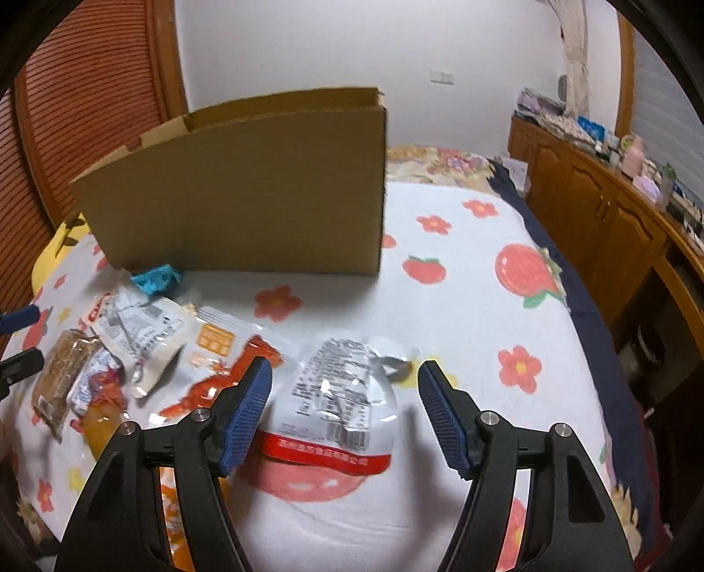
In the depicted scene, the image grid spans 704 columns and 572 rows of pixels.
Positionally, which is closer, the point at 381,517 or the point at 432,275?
the point at 381,517

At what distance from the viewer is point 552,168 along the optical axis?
3.635 feet

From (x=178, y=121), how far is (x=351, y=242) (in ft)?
1.17

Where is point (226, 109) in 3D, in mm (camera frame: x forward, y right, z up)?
(298, -170, 261)

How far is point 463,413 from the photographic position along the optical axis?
0.07 m

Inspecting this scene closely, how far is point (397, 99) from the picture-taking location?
152.4cm

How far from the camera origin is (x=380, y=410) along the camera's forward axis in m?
0.12

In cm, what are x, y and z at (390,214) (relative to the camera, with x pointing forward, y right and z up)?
(26.5, 4.6, 7.9)

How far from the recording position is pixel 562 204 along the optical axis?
42.15 inches

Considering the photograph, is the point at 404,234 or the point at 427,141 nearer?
the point at 404,234

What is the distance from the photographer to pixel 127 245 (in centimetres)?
20.0

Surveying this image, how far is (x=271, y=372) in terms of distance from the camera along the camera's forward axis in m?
0.11

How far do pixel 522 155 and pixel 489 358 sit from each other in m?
1.99

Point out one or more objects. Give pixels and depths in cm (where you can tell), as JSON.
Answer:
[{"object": "wooden dresser", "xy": [607, 198]}, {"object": "box", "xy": [247, 198], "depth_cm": 16.0}, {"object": "red band", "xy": [326, 454]}, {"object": "slatted wooden door", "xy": [88, 110]}]

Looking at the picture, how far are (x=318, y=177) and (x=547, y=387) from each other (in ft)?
0.63

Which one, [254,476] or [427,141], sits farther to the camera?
[427,141]

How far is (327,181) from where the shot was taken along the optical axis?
0.15 meters

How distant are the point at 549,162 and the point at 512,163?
36.8 centimetres
